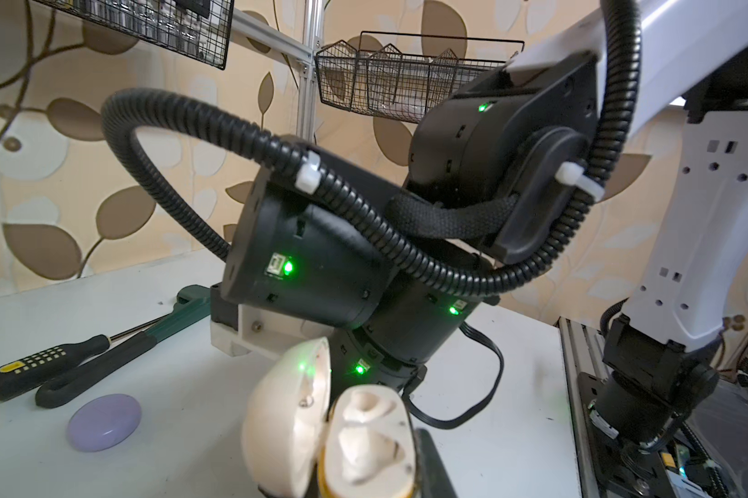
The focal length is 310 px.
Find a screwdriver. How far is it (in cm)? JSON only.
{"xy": [41, 362], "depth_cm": 29.3}
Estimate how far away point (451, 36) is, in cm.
62.7
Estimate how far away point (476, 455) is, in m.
0.319
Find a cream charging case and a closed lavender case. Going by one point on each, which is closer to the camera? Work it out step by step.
Cream charging case: pixel (366, 454), depth ~ 6.3 cm
Closed lavender case: pixel (104, 422), depth ~ 26.1 cm
Depths: 6.3 < 26.1
Answer: cream charging case
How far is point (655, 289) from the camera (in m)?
0.295
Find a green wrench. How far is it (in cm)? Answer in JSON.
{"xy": [170, 322], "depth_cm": 39.5}
